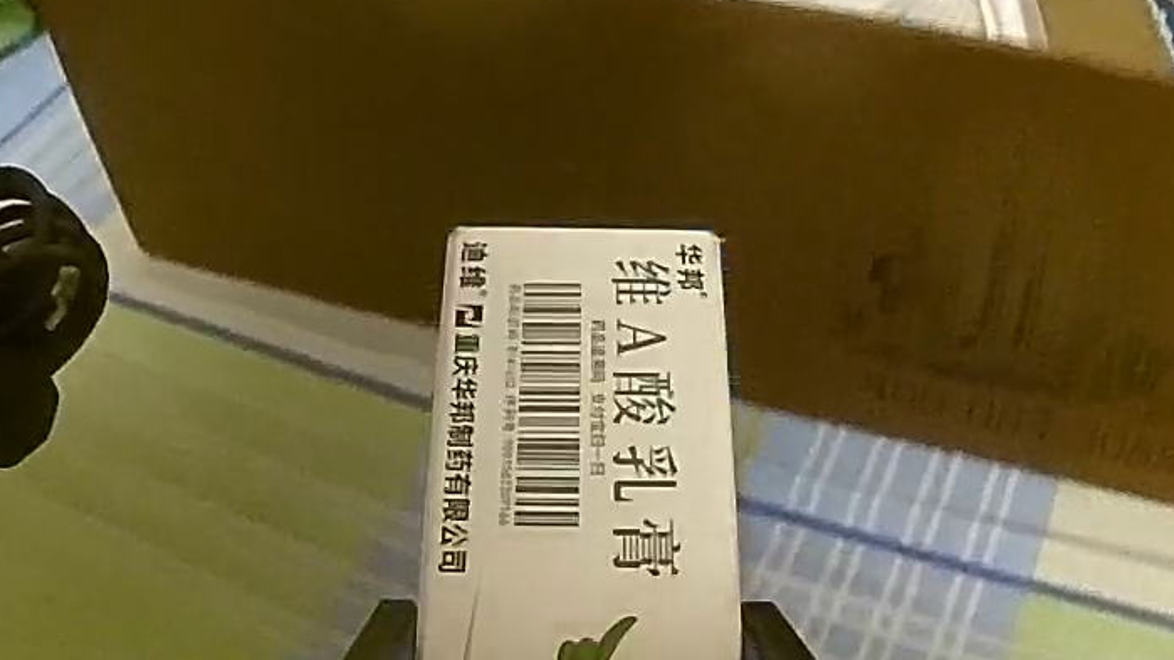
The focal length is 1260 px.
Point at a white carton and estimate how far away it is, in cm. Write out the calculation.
Location: (590, 497)
Edges: (419, 603), (739, 603)
Apparent size = 739 − 419 = 320 px
True size ≈ 3.5 cm
Distance from the camera = focal length × true size ÷ apparent size = 1260 × 3.5 ÷ 320 = 13.8 cm
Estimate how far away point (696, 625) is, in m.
0.132
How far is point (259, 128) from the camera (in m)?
0.304
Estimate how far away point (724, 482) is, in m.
0.142
